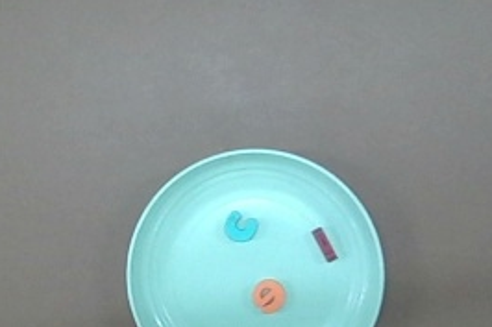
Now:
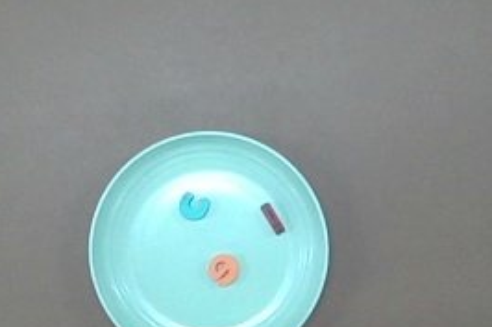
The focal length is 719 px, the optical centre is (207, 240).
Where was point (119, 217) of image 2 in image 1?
[160, 234]
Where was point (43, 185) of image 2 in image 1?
[81, 196]
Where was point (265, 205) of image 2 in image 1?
[317, 230]
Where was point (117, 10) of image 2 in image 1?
[169, 11]
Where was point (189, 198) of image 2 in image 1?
[236, 218]
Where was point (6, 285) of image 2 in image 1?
[38, 299]
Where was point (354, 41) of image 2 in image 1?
[425, 56]
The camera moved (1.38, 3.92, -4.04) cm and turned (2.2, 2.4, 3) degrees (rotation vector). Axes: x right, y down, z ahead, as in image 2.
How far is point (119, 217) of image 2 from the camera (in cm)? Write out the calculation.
Match in image 1: (160, 234)
Lens distortion: small
Corrected for the turn = (160, 234) rotated by (-2.2, -2.4, -3) degrees = (130, 265)
Shift in y = 265 - 217 = 48 px
Pixels from centre = 265 - 240 = 25 px
Depth = (focal length * move down - pixels from centre * move ahead) / shift = (719 * 3.92 - 25 * (-4.04)) / 48 = (2818.48 - (-101)) / 48 = 2919.48 / 48 = 60.8 cm
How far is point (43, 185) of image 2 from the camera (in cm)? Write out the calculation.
Match in image 1: (81, 196)
Lens distortion: small
Corrected for the turn = (81, 196) rotated by (-2.2, -2.4, -3) degrees = (48, 231)
Shift in y = 231 - 185 = 46 px
Pixels from centre = 231 - 240 = -9 px
Depth = (focal length * move down - pixels from centre * move ahead) / shift = (719 * 3.92 - (-9) * (-4.04)) / 46 = (2818.48 - 36.36) / 46 = 2782.12 / 46 = 60.5 cm
